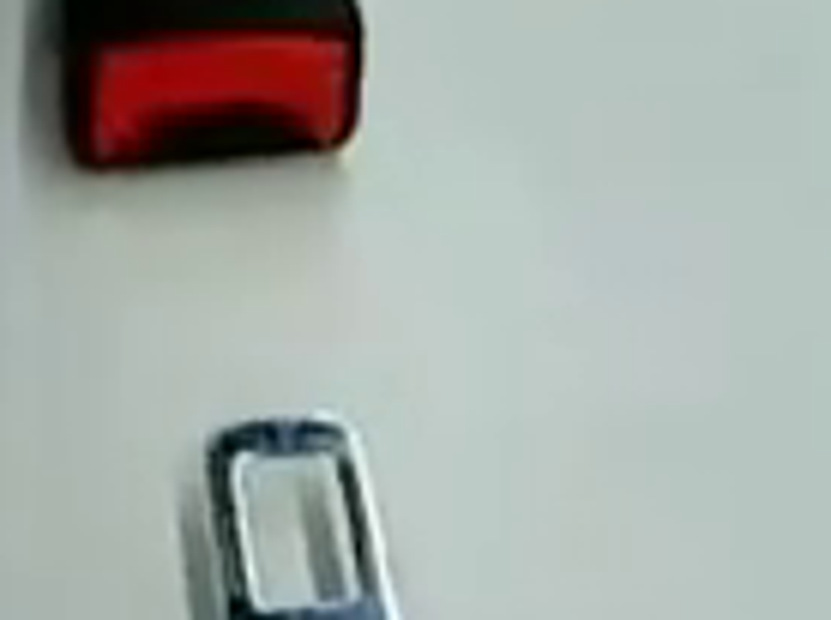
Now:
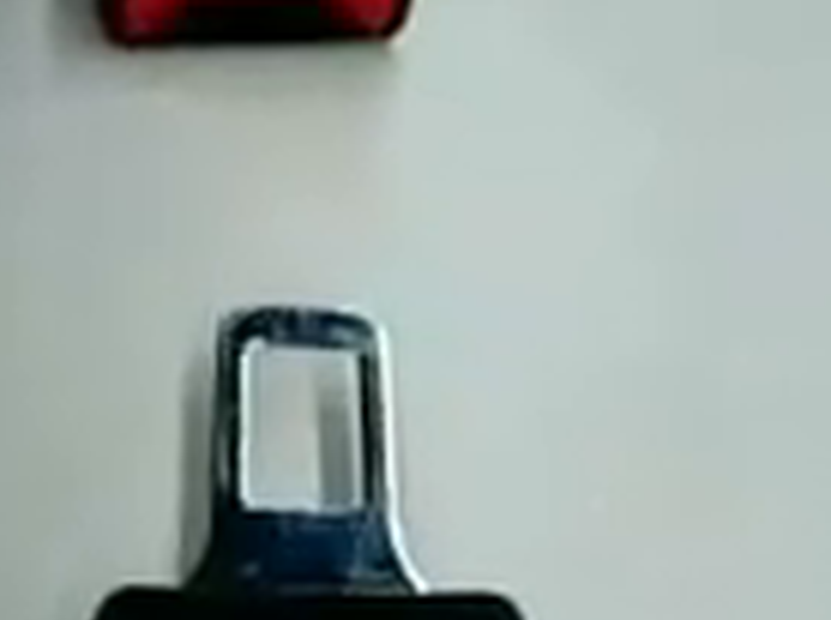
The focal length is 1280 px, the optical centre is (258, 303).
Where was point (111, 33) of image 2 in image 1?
[81, 158]
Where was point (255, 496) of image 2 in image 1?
[264, 600]
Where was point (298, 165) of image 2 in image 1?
[267, 275]
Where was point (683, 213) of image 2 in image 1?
[628, 295]
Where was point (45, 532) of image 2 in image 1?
out of view
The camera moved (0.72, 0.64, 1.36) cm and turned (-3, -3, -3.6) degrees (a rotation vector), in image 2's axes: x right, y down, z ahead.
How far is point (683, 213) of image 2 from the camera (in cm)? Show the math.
Same point in image 1: (628, 295)
Lens distortion: too large to triangulate
Depth ≈ 19.9 cm
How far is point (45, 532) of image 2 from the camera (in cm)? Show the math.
Same point in image 1: out of view, so can't triangulate
Depth ≈ 16.2 cm
